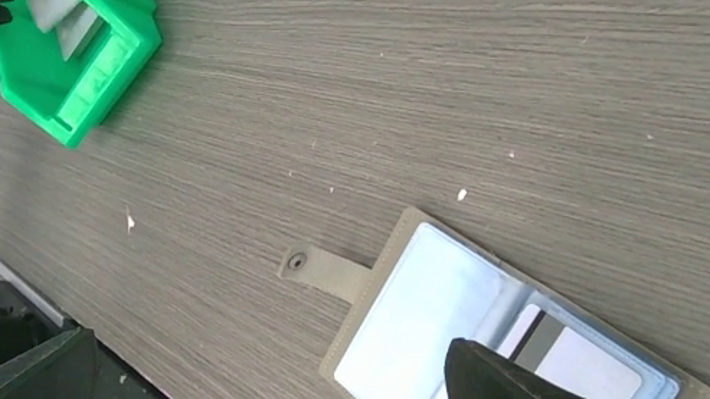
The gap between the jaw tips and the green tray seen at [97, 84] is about 384 millimetres.
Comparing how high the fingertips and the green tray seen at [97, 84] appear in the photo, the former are lower.
